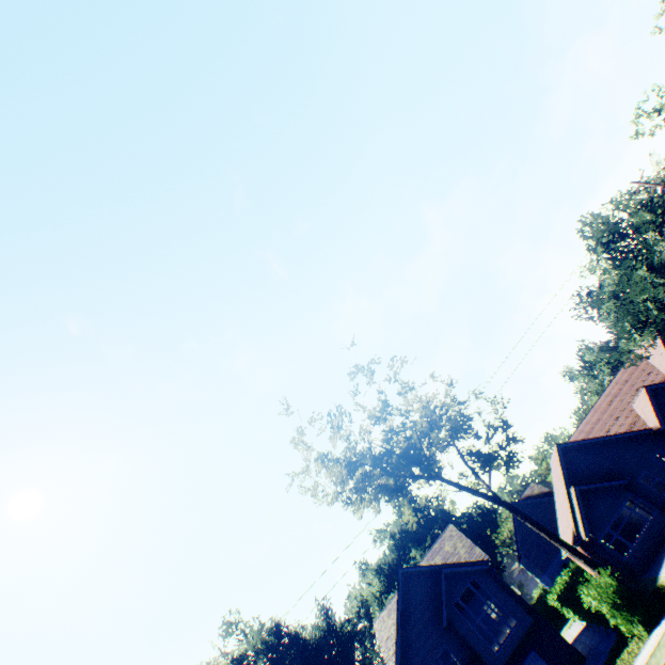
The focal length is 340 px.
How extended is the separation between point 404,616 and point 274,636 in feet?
112

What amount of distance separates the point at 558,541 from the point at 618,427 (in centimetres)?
1632

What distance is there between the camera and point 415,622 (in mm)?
25456

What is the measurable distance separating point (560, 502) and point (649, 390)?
11.5m

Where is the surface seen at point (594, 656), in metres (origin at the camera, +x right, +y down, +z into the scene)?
(15.58, 19.33, 20.15)

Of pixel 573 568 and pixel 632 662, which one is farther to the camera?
pixel 573 568

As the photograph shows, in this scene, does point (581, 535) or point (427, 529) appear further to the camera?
point (427, 529)

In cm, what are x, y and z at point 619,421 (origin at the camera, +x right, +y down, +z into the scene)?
(2486, 772, 2951)

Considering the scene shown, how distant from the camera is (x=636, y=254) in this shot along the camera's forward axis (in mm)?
25766

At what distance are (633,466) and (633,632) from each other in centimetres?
1300

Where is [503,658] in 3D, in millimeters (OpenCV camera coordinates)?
(11079, 21092, 21899)

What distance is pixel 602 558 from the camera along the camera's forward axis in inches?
946

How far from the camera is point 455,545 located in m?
29.6

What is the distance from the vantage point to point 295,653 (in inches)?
1874

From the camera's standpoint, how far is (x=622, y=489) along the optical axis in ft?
80.1

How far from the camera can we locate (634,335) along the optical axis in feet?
83.5

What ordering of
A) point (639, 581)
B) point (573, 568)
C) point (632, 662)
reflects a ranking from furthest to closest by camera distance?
point (573, 568), point (639, 581), point (632, 662)

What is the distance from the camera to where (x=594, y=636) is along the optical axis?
22.9m

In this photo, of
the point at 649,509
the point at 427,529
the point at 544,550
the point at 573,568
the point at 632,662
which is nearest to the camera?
the point at 632,662

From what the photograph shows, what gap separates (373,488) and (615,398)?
25.2m

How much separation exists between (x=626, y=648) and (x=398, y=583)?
47.9 feet

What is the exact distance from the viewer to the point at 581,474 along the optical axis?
2674cm

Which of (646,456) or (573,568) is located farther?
(573,568)
